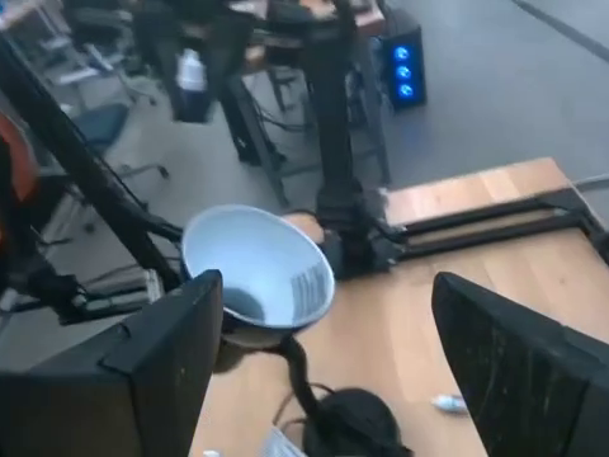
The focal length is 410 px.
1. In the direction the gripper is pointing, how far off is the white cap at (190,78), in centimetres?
roughly 22 cm
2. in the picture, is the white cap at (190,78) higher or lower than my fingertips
higher
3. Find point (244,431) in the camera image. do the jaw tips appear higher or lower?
higher
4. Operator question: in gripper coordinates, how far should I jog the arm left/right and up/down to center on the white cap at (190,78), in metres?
left by 0.08 m; up by 0.05 m
